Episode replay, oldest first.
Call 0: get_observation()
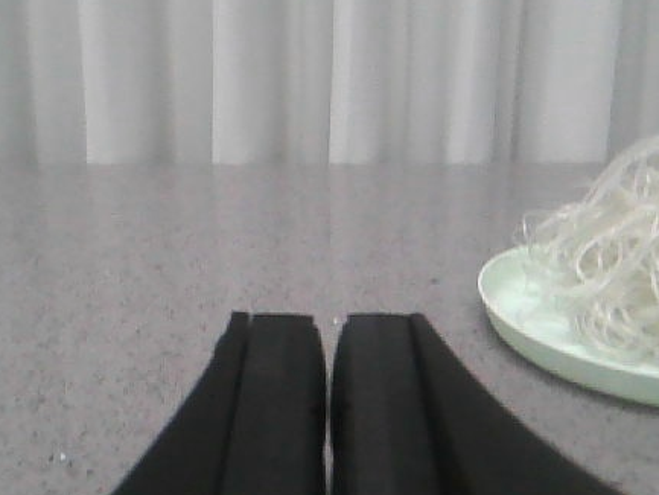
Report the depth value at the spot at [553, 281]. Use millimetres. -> The camera is separated from the spot at [553, 281] by 444 millimetres.
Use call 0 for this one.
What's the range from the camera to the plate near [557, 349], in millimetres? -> Seen from the camera, the plate near [557, 349] lies at a depth of 351 millimetres.
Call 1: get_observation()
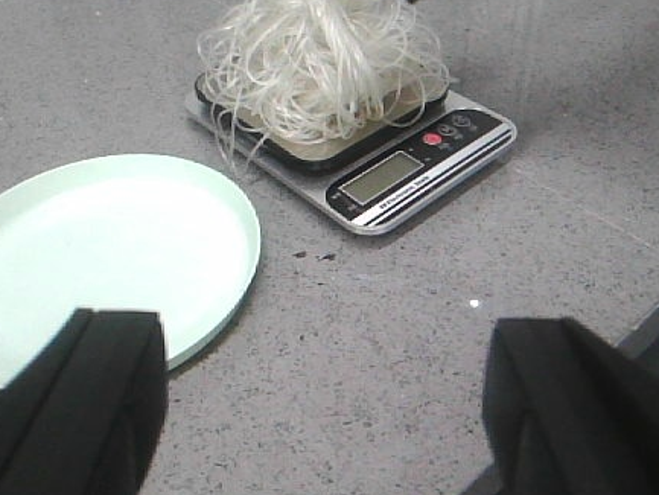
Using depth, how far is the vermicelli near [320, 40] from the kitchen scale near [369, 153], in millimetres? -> A string stretched from the vermicelli near [320, 40] to the kitchen scale near [369, 153] would measure 78 millimetres.
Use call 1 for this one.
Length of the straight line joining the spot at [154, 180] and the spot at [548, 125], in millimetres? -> The direct distance between the spot at [154, 180] and the spot at [548, 125] works out to 275 millimetres.
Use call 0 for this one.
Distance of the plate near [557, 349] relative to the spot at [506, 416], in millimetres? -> The estimated distance from the plate near [557, 349] to the spot at [506, 416] is 279 millimetres.
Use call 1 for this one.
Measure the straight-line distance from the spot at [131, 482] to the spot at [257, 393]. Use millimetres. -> The real-world distance between the spot at [131, 482] and the spot at [257, 393] is approximately 281 millimetres.
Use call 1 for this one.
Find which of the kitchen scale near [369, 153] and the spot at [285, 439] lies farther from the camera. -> Between the kitchen scale near [369, 153] and the spot at [285, 439], the object deeper in the scene is the kitchen scale near [369, 153].
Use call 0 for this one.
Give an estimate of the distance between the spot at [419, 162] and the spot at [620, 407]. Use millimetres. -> Measured point to point, the spot at [419, 162] and the spot at [620, 407] are 514 millimetres apart.
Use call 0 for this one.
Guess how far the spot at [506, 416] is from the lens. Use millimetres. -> The z-distance from the camera to the spot at [506, 416] is 86 millimetres.
